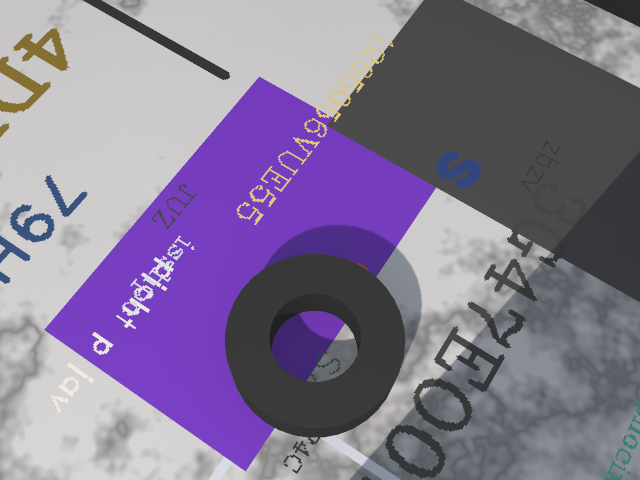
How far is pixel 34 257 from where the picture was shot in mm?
287

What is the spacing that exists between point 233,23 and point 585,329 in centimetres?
20.2

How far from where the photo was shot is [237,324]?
0.258 meters

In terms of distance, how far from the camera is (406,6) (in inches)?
13.49

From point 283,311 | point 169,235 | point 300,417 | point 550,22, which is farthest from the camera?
point 550,22

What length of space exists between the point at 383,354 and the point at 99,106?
0.539 ft

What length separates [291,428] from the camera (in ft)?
0.819

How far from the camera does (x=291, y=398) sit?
247 millimetres

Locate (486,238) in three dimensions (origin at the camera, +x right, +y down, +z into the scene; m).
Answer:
(0.067, -0.001, 0.294)

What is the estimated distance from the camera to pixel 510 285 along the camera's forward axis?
28.6 cm

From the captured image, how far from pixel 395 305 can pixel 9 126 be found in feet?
0.594

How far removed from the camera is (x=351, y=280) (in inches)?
10.45

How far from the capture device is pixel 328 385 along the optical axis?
9.82 inches

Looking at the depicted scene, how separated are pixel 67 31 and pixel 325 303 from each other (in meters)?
0.177

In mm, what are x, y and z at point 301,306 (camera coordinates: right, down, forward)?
(-7, 25, 273)

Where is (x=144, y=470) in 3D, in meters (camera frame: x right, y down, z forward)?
(-0.061, 0.080, 0.255)

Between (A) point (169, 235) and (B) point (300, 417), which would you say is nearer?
(B) point (300, 417)

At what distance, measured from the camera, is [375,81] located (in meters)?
0.325

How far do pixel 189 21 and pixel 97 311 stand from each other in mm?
142

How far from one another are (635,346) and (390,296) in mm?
97

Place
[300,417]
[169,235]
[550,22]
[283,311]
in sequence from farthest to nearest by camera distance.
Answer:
[550,22] → [169,235] → [283,311] → [300,417]

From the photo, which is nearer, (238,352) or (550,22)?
(238,352)
